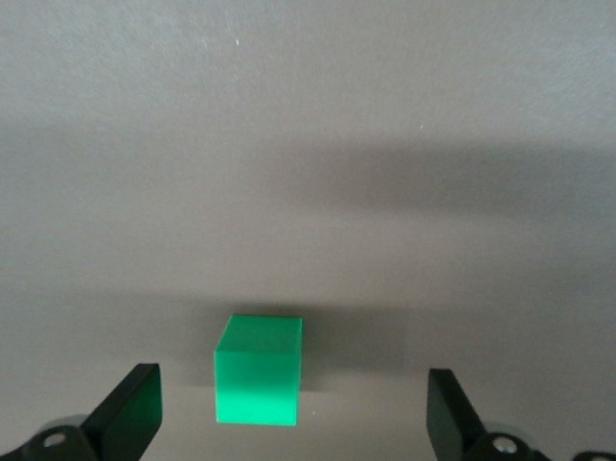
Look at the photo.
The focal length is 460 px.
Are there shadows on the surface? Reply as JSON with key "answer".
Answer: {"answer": "yes"}
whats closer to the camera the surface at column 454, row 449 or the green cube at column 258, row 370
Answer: The surface at column 454, row 449
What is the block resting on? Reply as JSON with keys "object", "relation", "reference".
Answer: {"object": "green block", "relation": "on", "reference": "grey surface"}
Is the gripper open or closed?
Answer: Open
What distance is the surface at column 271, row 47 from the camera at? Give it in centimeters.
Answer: 18.3 cm
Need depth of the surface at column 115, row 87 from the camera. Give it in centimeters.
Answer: 19.1 cm
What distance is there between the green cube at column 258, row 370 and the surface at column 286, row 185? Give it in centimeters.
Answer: 7.8 cm
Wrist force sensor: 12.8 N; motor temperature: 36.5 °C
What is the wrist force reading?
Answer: 12.8 N
